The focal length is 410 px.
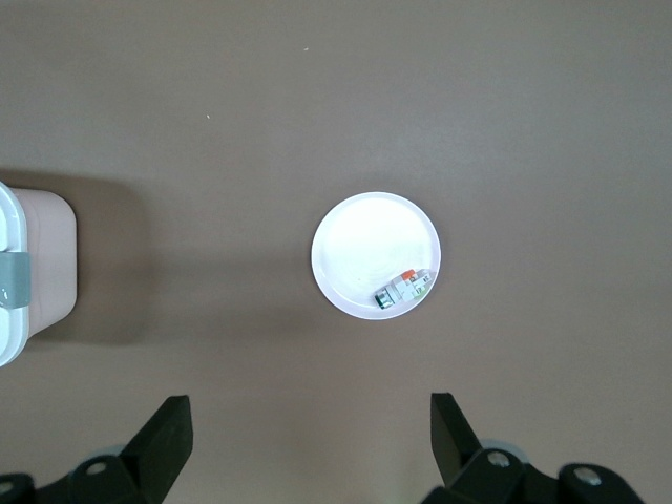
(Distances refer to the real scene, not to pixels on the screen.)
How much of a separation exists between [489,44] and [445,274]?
325 millimetres

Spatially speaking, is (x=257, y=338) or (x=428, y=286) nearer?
(x=428, y=286)

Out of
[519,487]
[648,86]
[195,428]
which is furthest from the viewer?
[195,428]

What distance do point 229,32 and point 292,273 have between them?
35.2 centimetres

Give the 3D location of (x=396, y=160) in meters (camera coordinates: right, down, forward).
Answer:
(0.082, -0.133, 0.578)

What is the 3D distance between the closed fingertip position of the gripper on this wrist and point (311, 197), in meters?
0.450

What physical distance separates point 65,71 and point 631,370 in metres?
0.943

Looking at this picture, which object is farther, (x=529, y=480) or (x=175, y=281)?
(x=175, y=281)

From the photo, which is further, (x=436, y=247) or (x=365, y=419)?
(x=365, y=419)

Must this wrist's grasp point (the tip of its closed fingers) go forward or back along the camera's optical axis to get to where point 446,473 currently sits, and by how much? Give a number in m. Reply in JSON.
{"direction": "back", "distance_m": 0.038}

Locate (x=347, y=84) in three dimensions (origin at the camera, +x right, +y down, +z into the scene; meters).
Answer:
(0.012, -0.237, 0.567)

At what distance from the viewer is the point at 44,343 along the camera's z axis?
63.6cm

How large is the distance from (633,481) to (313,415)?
0.511 meters

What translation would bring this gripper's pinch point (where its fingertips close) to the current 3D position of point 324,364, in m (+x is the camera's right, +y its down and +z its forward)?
(-0.010, 0.111, 0.460)

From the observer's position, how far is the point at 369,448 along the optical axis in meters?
0.639

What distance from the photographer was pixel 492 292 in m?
0.599

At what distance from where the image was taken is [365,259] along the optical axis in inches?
23.48

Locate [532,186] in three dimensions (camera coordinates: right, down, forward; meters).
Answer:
(0.277, -0.096, 0.576)

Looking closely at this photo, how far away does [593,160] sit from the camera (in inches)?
22.36

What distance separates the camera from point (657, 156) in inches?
22.21

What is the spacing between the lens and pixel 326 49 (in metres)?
0.562

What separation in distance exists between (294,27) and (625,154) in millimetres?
496

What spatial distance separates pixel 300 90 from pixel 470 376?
491 mm

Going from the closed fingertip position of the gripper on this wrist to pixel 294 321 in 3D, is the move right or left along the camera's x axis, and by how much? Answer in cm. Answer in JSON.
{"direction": "left", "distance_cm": 5.6}

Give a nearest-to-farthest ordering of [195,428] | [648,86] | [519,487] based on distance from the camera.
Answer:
[519,487] < [648,86] < [195,428]

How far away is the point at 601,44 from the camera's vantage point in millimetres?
547

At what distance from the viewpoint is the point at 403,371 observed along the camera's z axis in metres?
0.620
